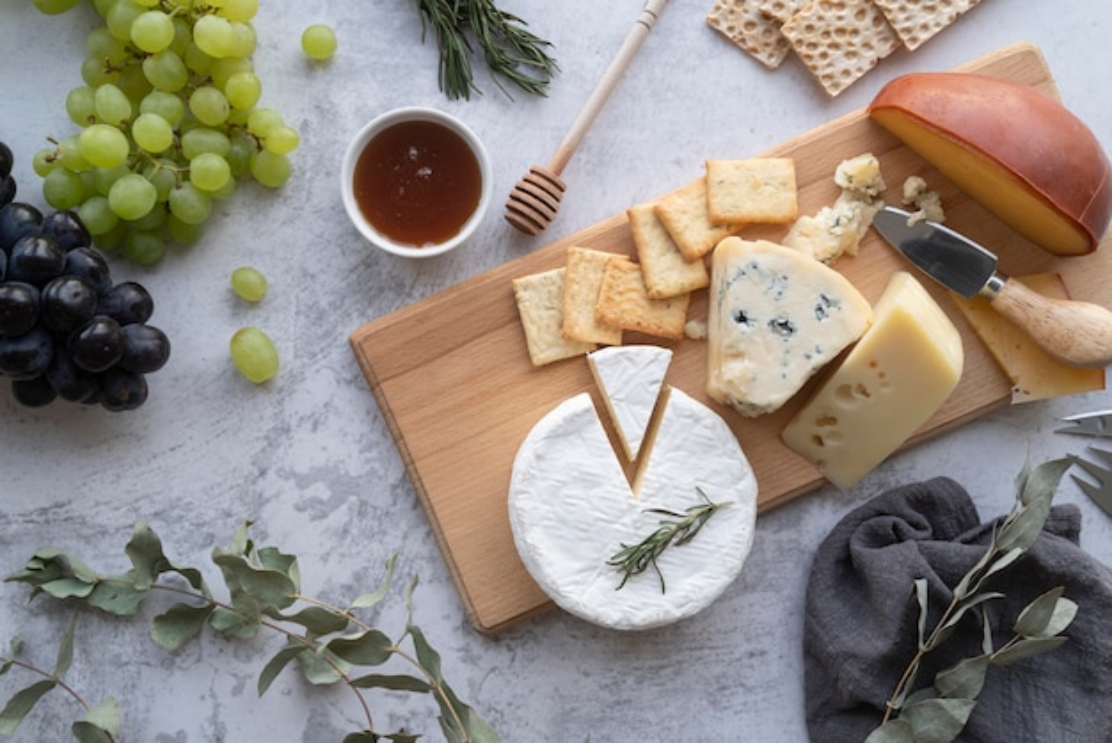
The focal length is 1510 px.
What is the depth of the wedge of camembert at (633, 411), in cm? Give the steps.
Endpoints: (631, 345), (631, 463)
Actual span ≈ 6.2 cm
Span in pixels = 463 - 345 = 118 px
Distance = focal length × actual span / span in pixels = 1510 × 6.2 / 118 = 79.3 cm
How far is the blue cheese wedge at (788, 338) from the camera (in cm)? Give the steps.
Endpoints: (754, 240), (754, 417)
Actual span ≈ 9.1 cm
Span in pixels = 417 - 240 = 177 px
Distance = focal length × actual span / span in pixels = 1510 × 9.1 / 177 = 77.6 cm
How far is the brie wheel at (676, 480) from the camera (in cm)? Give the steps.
Endpoints: (507, 508), (757, 508)
Actual span ≈ 12.9 cm
Span in pixels = 757 - 507 = 250 px
Distance = focal length × actual span / span in pixels = 1510 × 12.9 / 250 = 77.9 cm
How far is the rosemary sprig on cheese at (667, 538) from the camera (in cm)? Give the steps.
Endpoints: (697, 487), (628, 582)
Actual span ≈ 6.0 cm
Span in pixels = √((697 - 628)² + (582 - 487)²) = 117 px
Distance = focal length × actual span / span in pixels = 1510 × 6.0 / 117 = 77.4 cm
